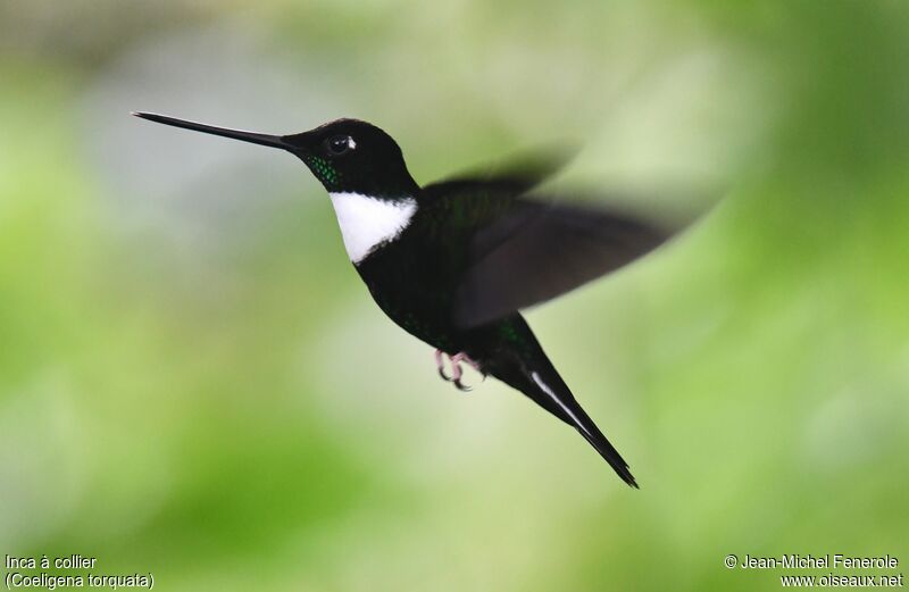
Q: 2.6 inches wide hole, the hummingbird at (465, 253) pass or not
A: yep
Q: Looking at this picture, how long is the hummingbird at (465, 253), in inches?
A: 5 inches
